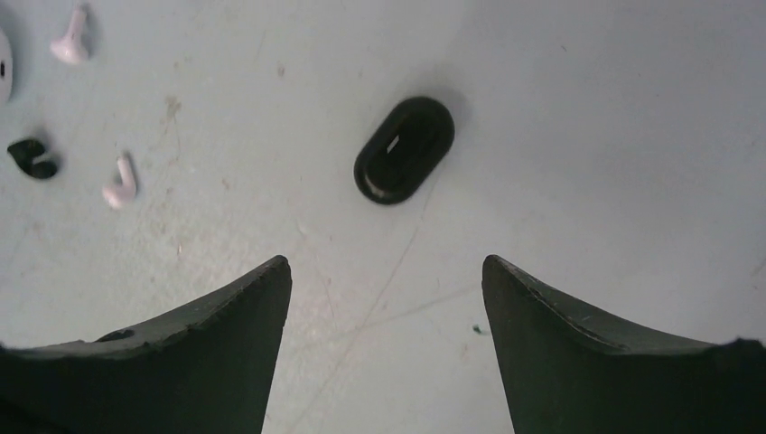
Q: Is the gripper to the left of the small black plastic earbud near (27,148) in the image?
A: Nope
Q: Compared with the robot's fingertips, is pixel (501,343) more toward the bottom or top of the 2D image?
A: Bottom
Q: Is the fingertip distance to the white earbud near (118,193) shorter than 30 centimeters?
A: Yep
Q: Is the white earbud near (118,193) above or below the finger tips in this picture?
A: Above
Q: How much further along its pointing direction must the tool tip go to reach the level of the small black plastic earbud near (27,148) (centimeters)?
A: 10.0
